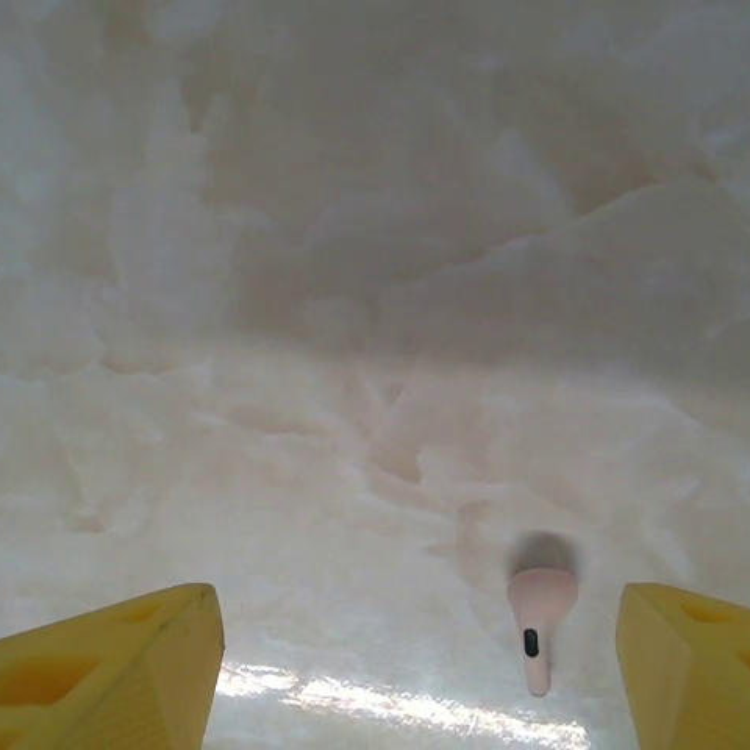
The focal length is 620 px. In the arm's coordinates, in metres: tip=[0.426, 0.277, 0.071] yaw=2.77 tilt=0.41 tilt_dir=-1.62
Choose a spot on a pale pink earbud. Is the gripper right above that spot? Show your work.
Pale pink earbud: pixel (542, 594)
Going straight down, the gripper lands at: (450, 509)
Error right in the image: about 0.023 m
Error up in the image: about -0.017 m
Image right, in the arm's axes = (cos(yaw), sin(yaw)) = (cos(2.77), sin(2.77)) = (-0.932, 0.363)
Image up, in the arm's axes = (-sin(yaw), cos(yaw)) = (-0.363, -0.932)
Move = error right * image right + error up * image up = 0.023 * (-0.932, 0.363) + (-0.017) * (-0.363, -0.932) = (-0.015, 0.024) m
Goal = tip + move = (0.426, 0.277) + (-0.015, 0.024) = (0.411, 0.301) m
Length of the move = sqrt((-0.015)^2 + 0.024^2) = 0.028 m
Lined up (within 0.02 m)? 0.028 >= 0.02, so no
